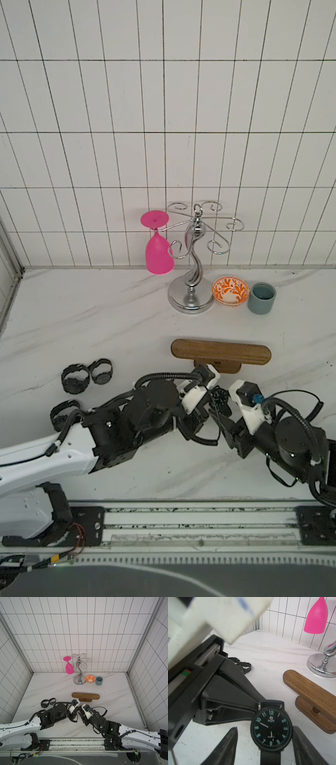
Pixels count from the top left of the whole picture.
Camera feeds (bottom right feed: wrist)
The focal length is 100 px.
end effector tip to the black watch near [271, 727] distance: 1.3 cm
